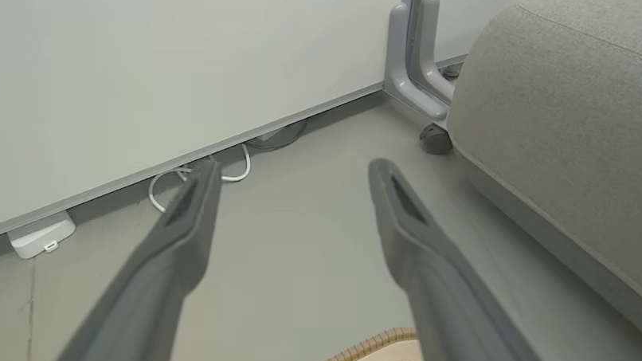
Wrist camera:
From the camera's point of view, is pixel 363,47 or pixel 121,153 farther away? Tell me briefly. Probably pixel 363,47.
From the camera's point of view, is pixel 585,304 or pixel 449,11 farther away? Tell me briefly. Probably pixel 449,11.
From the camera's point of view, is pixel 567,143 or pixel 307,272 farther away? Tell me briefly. Probably pixel 307,272.
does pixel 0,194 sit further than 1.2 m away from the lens No
